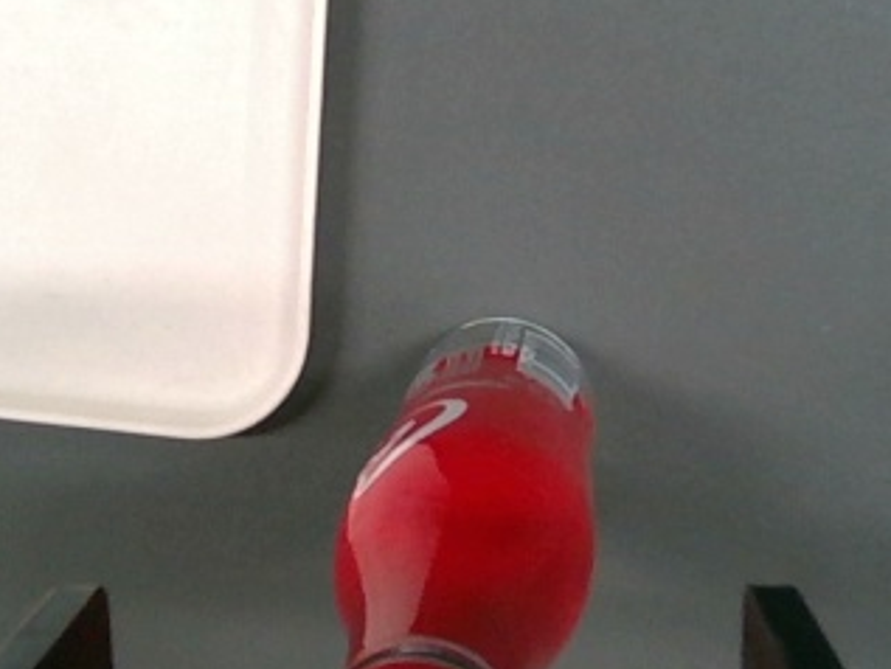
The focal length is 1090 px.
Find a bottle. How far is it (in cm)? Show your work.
Pixel: (465, 538)
Endpoints: (336, 569), (562, 644)
Span in the image = √((562 − 336)² + (644 − 569)²) = 238 px
Physical span ≈ 4.1 cm
Distance = focal length × physical span ÷ span in the image = 1090 × 4.1 ÷ 238 = 18.8 cm
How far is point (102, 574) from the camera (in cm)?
33.0
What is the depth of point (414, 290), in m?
0.314
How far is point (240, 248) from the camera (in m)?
0.314
